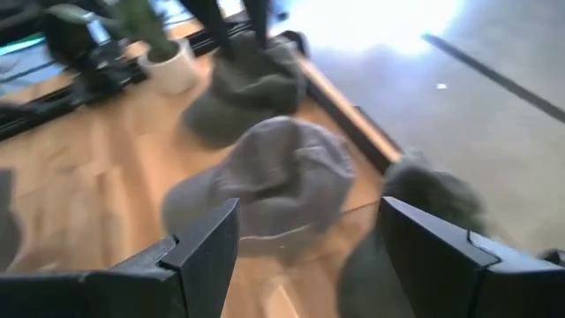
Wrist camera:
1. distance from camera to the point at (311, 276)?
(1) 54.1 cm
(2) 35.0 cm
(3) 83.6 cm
2
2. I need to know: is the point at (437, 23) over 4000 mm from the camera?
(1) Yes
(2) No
2
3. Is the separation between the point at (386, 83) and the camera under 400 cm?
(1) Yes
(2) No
1
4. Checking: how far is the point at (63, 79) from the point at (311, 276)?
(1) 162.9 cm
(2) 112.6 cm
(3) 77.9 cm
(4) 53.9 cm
3
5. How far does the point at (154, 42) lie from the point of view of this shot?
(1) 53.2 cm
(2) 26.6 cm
1
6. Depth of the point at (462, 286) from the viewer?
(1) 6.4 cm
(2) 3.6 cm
1
